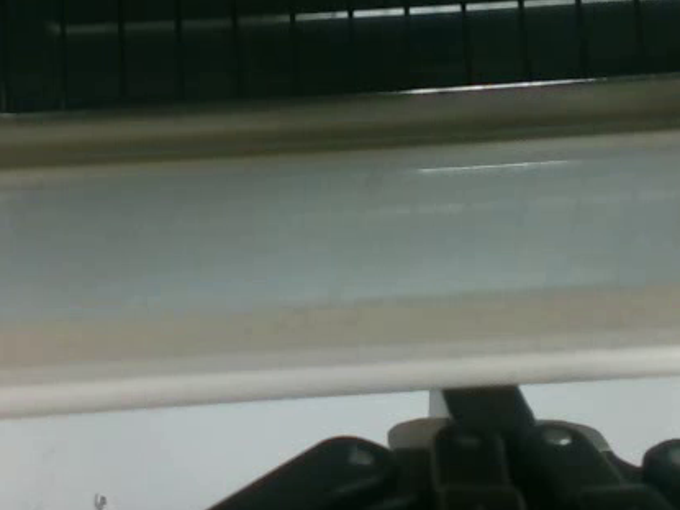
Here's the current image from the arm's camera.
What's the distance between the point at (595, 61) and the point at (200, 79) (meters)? 0.158 m.
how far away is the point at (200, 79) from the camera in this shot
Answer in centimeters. 39.2 cm.
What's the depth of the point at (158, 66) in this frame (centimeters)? 39.2 cm.
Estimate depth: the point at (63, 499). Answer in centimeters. 40.6 cm.
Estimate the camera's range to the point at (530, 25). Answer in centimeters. 40.1 cm.
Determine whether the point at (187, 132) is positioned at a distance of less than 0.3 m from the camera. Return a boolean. False
